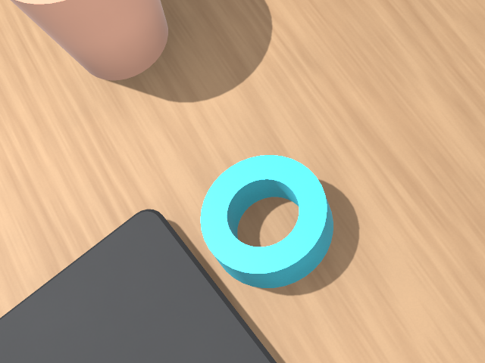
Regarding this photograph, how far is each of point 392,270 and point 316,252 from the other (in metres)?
0.034

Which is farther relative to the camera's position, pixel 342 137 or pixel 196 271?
pixel 342 137

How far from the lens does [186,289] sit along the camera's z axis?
1.272 feet

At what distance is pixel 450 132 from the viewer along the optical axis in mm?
403

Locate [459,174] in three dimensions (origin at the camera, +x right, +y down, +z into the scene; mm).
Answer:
(96, -3, 394)

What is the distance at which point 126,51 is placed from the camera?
43.6 cm

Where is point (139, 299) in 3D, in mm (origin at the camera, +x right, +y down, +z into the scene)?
(-45, 52, 391)

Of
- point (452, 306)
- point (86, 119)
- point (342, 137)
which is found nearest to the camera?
point (452, 306)

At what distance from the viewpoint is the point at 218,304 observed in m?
0.381

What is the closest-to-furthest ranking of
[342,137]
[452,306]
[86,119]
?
[452,306] → [342,137] → [86,119]

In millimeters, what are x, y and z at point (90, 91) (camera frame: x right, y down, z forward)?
(-78, -46, 461)

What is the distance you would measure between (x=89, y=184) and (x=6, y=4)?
13.3cm

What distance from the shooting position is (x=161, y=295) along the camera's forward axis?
1.277 feet

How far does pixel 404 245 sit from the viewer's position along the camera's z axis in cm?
38.5

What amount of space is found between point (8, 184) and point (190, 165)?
3.74 inches

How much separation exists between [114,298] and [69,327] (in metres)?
0.023

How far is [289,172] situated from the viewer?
39.2cm

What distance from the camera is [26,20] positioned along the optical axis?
1.616ft

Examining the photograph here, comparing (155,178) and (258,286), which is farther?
(155,178)

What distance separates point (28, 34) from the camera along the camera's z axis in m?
0.488

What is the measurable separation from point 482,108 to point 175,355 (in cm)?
17.6

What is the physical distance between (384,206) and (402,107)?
5.1cm
